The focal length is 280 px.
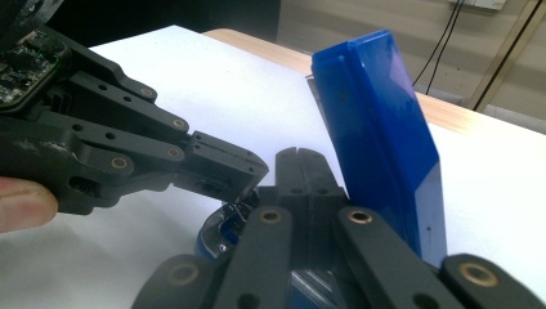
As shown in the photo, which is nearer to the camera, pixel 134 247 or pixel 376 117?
pixel 376 117

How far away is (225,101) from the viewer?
0.27m

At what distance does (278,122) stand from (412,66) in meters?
1.20

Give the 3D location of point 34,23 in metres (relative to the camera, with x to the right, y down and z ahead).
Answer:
(-0.090, -0.050, 0.105)

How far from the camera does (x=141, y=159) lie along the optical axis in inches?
4.08

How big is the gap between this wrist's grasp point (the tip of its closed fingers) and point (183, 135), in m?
0.05

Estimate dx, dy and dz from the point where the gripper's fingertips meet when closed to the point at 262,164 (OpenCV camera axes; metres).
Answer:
(-0.014, -0.004, 0.026)

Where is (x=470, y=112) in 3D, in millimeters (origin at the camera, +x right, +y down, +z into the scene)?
(227, -48, 317)

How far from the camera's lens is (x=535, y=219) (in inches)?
7.02

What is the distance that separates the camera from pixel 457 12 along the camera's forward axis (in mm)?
1046

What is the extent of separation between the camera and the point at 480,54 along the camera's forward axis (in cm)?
108.2

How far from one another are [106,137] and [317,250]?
8.2 cm

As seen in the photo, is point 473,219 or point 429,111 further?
point 429,111

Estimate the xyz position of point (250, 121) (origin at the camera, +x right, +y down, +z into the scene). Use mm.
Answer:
(-19, -30, 249)

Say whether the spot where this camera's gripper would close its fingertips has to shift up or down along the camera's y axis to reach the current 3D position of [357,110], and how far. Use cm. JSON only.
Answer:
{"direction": "up", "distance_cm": 2.0}

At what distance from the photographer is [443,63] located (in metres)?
1.17

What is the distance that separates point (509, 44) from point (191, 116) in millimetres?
1273

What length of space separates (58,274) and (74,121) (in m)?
0.09

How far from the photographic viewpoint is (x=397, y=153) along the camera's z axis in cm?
7.2

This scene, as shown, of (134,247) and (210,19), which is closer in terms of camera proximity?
(134,247)

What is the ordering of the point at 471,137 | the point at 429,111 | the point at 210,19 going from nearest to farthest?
the point at 471,137
the point at 429,111
the point at 210,19

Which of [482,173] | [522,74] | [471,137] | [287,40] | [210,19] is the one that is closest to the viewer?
[482,173]

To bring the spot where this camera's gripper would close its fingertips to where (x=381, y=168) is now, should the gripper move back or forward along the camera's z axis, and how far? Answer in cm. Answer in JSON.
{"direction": "back", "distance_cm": 3.9}

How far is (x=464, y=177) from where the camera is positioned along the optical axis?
0.675 ft

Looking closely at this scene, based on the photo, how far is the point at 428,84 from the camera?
1213 mm

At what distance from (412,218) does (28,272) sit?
17.9 centimetres

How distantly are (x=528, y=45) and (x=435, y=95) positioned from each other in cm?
33.6
